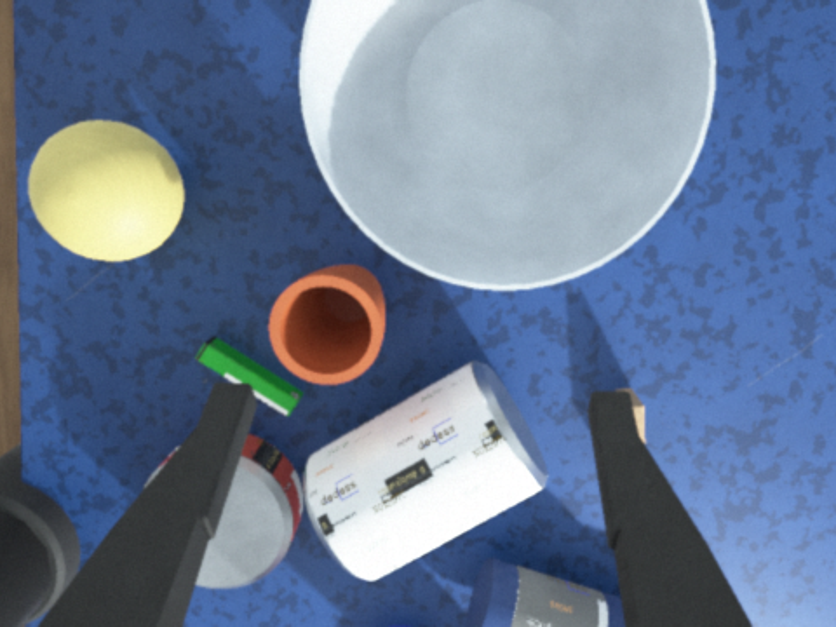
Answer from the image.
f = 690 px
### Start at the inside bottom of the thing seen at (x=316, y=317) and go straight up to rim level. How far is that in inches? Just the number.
2.8

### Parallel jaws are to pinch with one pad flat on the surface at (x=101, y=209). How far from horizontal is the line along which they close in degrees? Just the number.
68

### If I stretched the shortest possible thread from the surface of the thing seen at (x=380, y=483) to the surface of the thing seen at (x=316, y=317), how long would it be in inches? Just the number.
1.4

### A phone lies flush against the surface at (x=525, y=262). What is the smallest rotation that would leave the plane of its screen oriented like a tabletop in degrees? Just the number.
70

